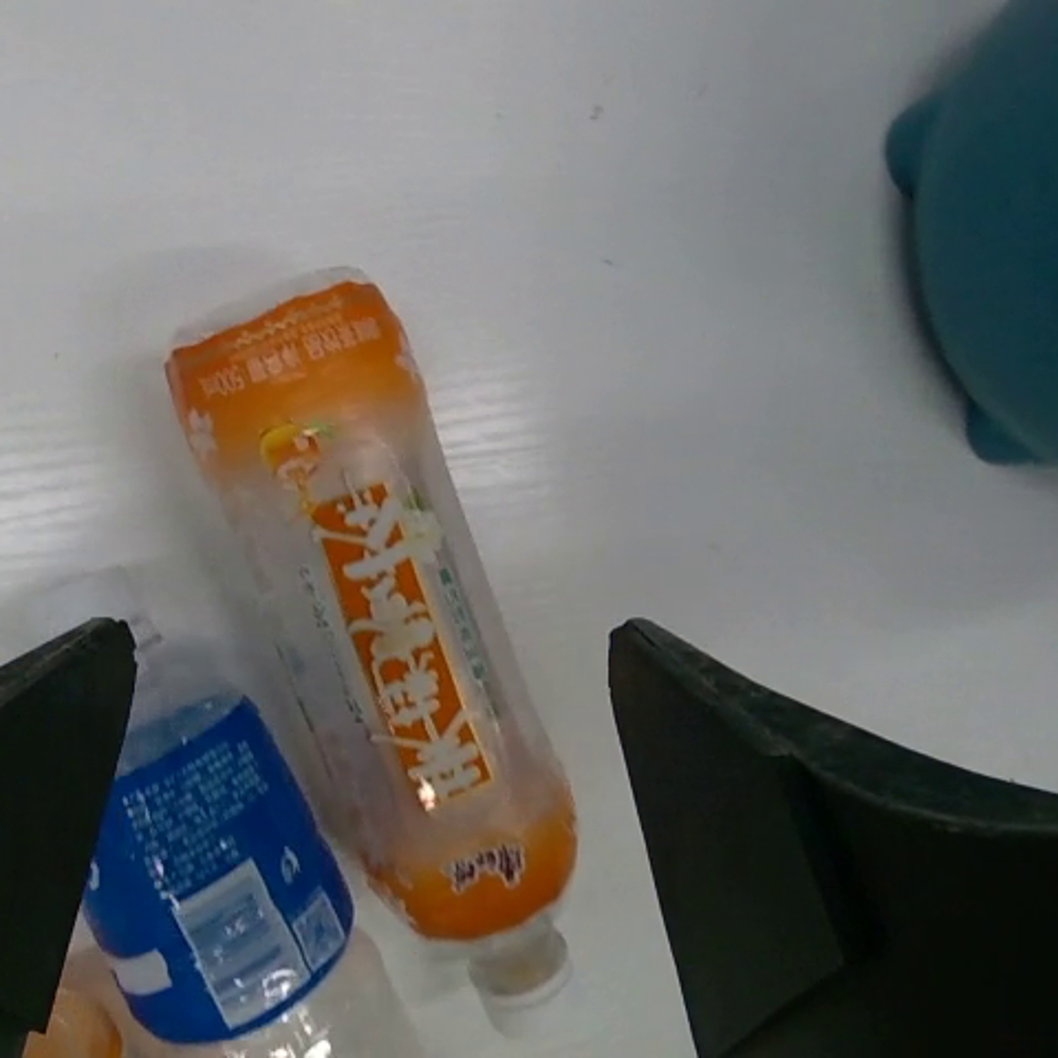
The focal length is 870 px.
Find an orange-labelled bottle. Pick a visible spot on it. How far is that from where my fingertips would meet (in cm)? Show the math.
Where the fingertips would meet: at (371, 635), depth ≈ 14.9 cm
Orange-labelled bottle: at (298, 386), depth ≈ 20.3 cm
Forward = object depth - fingertip depth = 20.3 - 14.9 = 5.4 cm
Right of the fingertips ≈ -1.9 cm
Down from the fingertips ≈ -5.3 cm
Straight-line distance = √(forward² + right² + down²) = √(5.4² + (-1.9)² + (-5.3)²) = 7.8 cm
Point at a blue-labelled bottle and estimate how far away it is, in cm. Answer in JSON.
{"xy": [219, 913], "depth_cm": 19.9}
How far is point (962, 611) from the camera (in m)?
0.342
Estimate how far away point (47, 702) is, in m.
0.116
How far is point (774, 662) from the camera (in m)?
0.316
